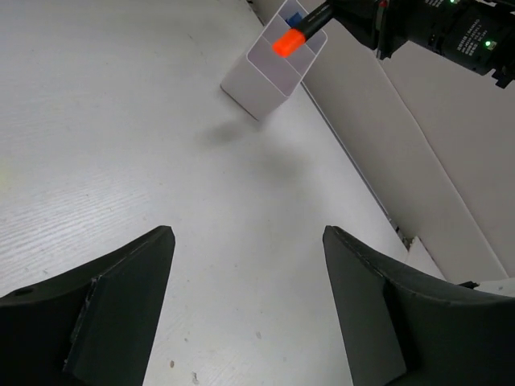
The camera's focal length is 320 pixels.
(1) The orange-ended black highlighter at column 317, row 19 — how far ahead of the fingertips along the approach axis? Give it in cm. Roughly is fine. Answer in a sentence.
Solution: Depth-wise, along the approach, the orange-ended black highlighter at column 317, row 19 lies in front of the fingers by 33 centimeters.
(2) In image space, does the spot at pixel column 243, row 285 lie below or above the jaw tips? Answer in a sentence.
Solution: The spot at pixel column 243, row 285 appears below the jaw tips in the image.
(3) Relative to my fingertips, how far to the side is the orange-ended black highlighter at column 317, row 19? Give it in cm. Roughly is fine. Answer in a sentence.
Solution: The TCP must translate sideways to align with the orange-ended black highlighter at column 317, row 19, by 8 centimeters right.
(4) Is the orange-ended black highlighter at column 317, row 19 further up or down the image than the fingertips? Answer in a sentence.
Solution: In the image, the orange-ended black highlighter at column 317, row 19 appears further up.
